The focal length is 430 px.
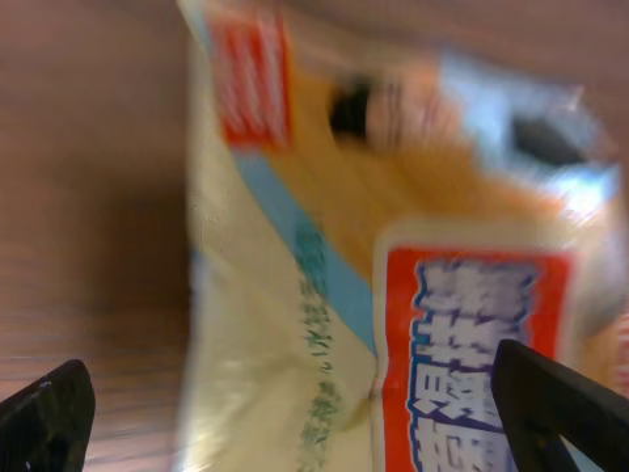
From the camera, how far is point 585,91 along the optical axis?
0.209m

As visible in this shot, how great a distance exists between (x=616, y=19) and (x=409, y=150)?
0.146 meters

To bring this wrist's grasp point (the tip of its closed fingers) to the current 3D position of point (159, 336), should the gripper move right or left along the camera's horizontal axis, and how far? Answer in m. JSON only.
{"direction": "left", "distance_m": 0.043}

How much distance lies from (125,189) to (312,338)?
3.25 inches

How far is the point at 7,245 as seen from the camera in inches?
4.97

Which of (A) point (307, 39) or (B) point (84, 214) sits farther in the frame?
(A) point (307, 39)

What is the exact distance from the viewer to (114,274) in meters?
0.135

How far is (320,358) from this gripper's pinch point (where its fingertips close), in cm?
5.6

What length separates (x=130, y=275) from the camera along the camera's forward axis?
0.136 m

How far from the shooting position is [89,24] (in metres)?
0.145

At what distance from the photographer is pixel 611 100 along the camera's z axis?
0.700 feet

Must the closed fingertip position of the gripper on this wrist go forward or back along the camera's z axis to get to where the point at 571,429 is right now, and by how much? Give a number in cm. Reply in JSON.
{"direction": "back", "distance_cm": 2.4}

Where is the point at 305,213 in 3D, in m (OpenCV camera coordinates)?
(-0.004, -0.008, 0.157)

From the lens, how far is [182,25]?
15.5cm

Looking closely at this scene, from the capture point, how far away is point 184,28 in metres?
0.155

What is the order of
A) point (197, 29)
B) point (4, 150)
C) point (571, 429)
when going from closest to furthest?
point (571, 429) < point (4, 150) < point (197, 29)

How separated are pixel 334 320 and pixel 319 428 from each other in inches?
1.44

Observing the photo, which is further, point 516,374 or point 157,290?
point 157,290

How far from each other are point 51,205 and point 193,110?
0.191ft

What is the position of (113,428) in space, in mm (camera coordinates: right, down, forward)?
(-63, 60, 127)

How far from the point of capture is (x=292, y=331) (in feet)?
0.488

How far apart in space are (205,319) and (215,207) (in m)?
0.039

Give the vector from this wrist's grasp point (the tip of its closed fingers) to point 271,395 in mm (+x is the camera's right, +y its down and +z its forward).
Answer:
(-6, 20, 49)

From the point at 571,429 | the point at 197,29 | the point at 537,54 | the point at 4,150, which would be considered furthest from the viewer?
the point at 537,54

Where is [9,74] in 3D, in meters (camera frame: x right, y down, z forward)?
(-0.103, -0.055, 0.134)

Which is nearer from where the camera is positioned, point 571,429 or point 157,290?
point 571,429

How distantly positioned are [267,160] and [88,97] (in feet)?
0.217
